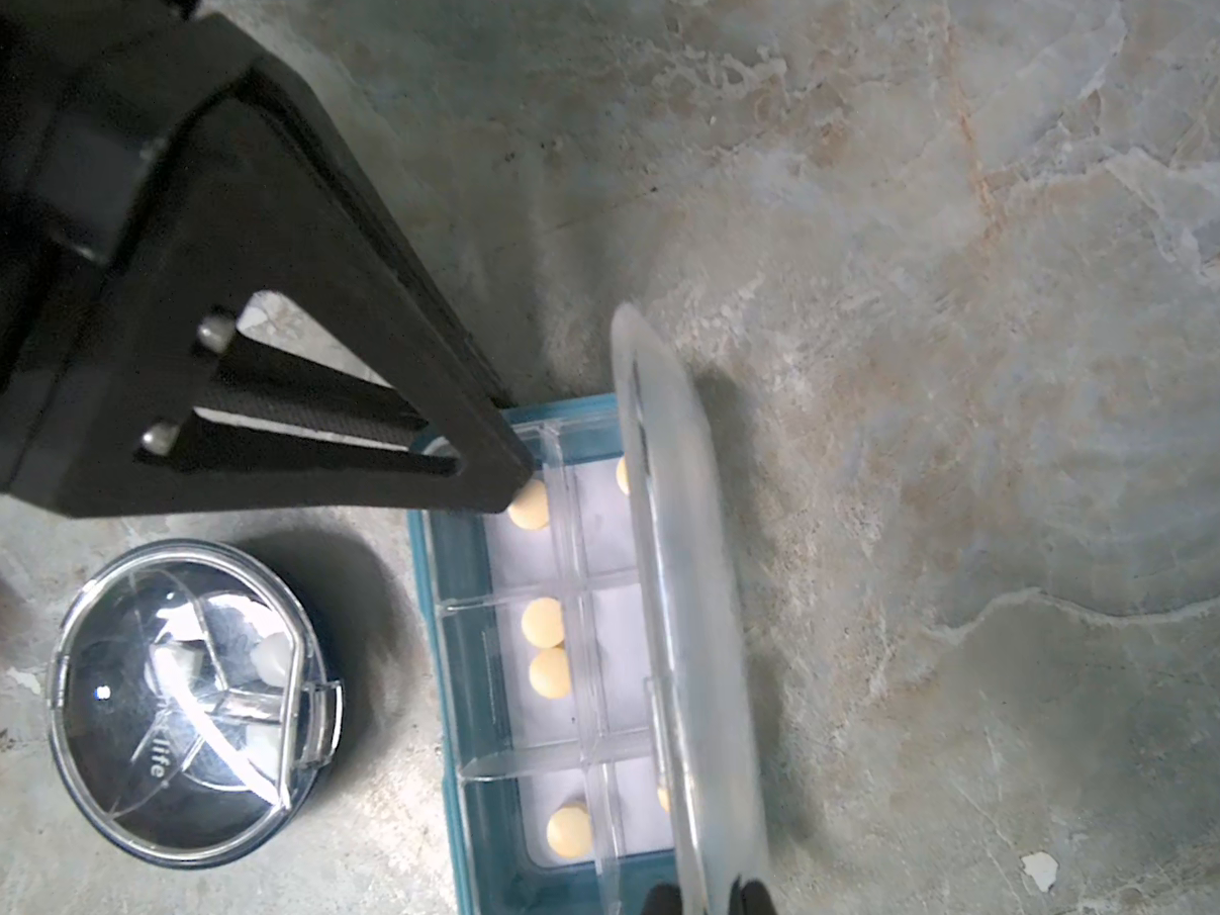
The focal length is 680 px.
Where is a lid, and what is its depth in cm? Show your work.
Pixel: (197, 701)
Endpoints: (93, 576), (279, 826)
Apparent span = sqrt((279 - 93)**2 + (826 - 576)**2) = 312 px
True span ~ 7.7 cm
Depth = focal length * true span / apparent span = 680 * 7.7 / 312 = 16.8 cm
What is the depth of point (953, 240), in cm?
16.6
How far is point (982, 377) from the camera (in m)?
0.166
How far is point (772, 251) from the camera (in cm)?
17.0
